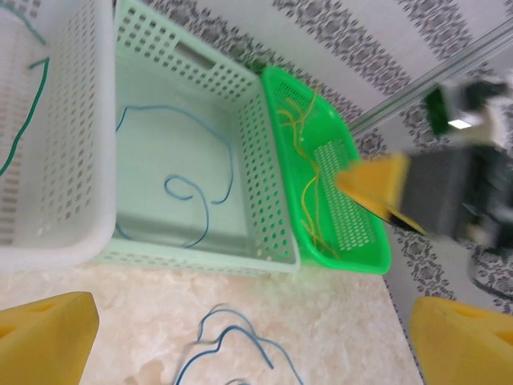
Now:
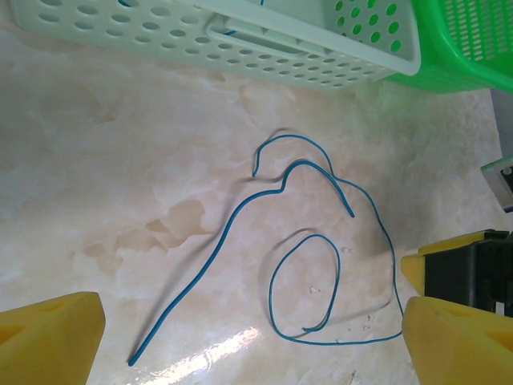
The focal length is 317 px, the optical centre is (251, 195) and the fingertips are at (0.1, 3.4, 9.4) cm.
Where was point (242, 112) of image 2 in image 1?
[192, 295]
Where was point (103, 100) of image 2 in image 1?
[107, 295]
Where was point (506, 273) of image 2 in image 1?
out of view
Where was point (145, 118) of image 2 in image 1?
[131, 304]
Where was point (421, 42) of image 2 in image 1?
[300, 251]
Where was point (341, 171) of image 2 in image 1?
[262, 332]
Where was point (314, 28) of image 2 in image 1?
[232, 257]
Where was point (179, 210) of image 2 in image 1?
[146, 368]
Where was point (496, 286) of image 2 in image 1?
out of view
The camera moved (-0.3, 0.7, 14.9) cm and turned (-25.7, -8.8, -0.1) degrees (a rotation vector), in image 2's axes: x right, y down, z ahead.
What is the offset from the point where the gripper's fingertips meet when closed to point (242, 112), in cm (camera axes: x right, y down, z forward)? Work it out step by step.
Same point in image 1: (192, 295)
Lens distortion: small
With the camera's turn undone = (192, 295) rotated by (25.7, 8.8, 0.1) degrees = (243, 149)
Parallax in y = 149 - 112 = 37 px
Pixels from centre = 149 - 195 = -46 px
Depth = (focal length * move down - pixels from centre * move ahead) / parallax = (317 * 0.7 - (-46) * 14.9) / 37 = (221.9 - (-685.4)) / 37 = 907.3 / 37 = 24.5 cm
Right of the camera = (x - centre x) * depth / focal length = (242 - 251) * 24.5 / 317 = -0.7 cm
Down from the camera = (y - centre y) * depth / focal length = (112 - 195) * 24.5 / 317 = -6.4 cm
From the fingertips = (right, down, depth) - fingertips = (-0.7, -6.4, 24.5) - (0.1, 3.4, 9.4) = (-0.8, -9.8, 15.1) cm
Between the fingers? no
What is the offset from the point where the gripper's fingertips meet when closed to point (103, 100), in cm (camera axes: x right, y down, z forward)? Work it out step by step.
Same point in image 1: (107, 295)
Lens distortion: small
With the camera's turn undone = (107, 295) rotated by (25.7, 8.8, 0.1) degrees = (167, 148)
Parallax in x = 167 - 103 = 64 px
Pixels from centre = 167 - 251 = -84 px
Depth = (focal length * move right - pixels from centre * move ahead) / parallax = (317 * (-0.3) - (-84) * 14.9) / 64 = (-95.1 - (-1251.6)) / 64 = 1156.5 / 64 = 18.1 cm
Right of the camera = (x - centre x) * depth / focal length = (103 - 251) * 18.1 / 317 = -8.5 cm
Down from the camera = (y - centre y) * depth / focal length = (100 - 195) * 18.1 / 317 = -5.4 cm
From the fingertips = (right, down, depth) - fingertips = (-8.5, -5.4, 18.1) - (0.1, 3.4, 9.4) = (-8.6, -8.8, 8.7) cm
Between the fingers? no
